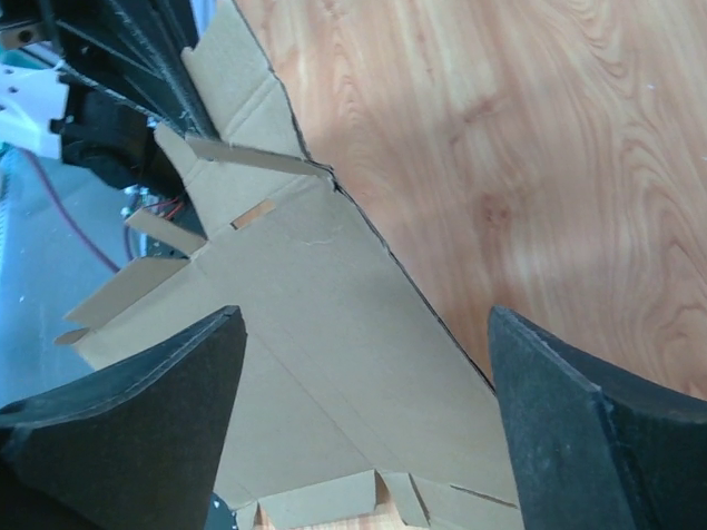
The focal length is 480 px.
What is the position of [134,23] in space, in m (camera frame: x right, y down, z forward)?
(-0.081, -0.090, 0.178)

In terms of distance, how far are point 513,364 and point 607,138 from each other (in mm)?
269

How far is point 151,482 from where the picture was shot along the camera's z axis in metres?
0.09

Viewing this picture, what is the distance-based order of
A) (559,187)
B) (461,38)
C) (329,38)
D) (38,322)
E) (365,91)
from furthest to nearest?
(38,322) > (329,38) > (365,91) > (461,38) > (559,187)

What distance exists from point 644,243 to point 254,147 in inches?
9.84

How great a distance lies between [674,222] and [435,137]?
0.19 m

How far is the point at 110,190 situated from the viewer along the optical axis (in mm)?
628

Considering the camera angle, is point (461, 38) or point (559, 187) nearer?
point (559, 187)

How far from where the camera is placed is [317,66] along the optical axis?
0.49 m

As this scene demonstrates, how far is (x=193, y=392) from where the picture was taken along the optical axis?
107 millimetres

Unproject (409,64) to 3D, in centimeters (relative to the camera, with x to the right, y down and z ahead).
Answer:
(5.0, -18.1, 42.7)

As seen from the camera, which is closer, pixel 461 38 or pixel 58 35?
pixel 58 35

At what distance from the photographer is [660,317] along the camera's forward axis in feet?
0.93

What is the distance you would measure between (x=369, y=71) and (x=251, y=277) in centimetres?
29.0

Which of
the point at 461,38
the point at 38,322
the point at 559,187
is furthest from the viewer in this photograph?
the point at 38,322

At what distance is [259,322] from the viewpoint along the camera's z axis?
26.0cm

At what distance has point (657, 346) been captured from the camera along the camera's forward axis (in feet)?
0.92

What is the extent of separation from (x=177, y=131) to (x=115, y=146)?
26.3cm

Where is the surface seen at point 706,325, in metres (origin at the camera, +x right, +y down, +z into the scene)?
(0.205, 0.035, 0.269)

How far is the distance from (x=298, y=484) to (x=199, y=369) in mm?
297

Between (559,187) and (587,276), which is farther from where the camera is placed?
(559,187)

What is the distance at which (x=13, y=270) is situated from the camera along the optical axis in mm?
723

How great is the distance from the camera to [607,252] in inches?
12.05
